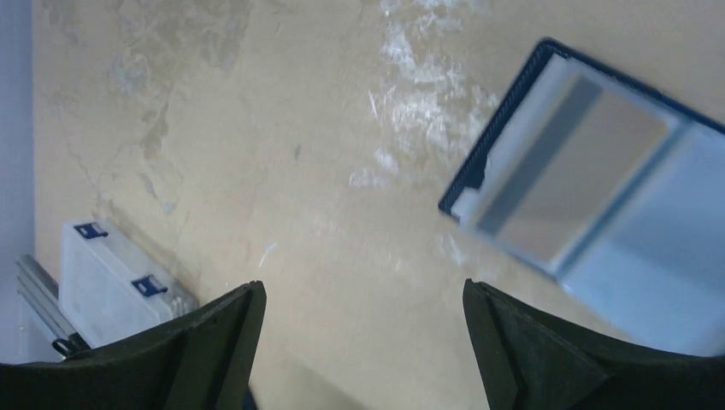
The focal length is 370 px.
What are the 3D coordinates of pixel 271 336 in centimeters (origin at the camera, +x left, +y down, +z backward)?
(9.0, 11.8, -34.3)

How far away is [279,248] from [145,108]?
22.9cm

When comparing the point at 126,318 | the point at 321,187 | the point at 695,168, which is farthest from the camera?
the point at 126,318

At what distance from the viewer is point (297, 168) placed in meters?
0.301

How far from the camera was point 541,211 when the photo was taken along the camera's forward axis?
198 mm

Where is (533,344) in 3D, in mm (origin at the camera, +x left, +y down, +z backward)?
(-40, 33, -89)

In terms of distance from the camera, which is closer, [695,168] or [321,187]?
[695,168]

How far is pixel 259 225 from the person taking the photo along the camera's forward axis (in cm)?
33.1

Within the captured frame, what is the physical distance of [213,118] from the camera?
0.343 metres

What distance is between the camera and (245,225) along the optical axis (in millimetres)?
340

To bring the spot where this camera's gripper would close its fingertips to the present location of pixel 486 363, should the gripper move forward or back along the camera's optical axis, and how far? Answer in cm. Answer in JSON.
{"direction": "back", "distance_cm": 2.3}

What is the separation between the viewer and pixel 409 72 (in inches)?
9.58

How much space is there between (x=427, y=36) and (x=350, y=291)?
0.624 feet

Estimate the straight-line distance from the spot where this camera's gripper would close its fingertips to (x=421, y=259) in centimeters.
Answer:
11.7

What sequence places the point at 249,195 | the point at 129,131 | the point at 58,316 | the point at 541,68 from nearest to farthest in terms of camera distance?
the point at 541,68 < the point at 249,195 < the point at 129,131 < the point at 58,316

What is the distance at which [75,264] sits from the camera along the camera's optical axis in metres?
0.429

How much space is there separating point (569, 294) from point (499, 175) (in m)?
0.082

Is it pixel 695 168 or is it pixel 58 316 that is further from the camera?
pixel 58 316

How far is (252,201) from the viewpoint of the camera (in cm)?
33.2

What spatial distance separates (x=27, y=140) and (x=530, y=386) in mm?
736

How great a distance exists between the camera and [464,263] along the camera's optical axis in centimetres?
24.2

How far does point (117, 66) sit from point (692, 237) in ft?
1.723

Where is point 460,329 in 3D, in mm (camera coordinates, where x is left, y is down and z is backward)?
(-62, 81, -249)

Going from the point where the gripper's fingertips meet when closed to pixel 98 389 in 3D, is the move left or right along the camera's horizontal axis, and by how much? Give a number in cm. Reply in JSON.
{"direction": "left", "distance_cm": 4.0}

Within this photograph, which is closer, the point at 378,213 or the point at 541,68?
the point at 541,68

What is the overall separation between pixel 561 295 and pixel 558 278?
2.3 cm

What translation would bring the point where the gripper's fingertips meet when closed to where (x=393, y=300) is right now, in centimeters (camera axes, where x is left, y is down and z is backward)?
(-2.0, 3.1, -12.6)
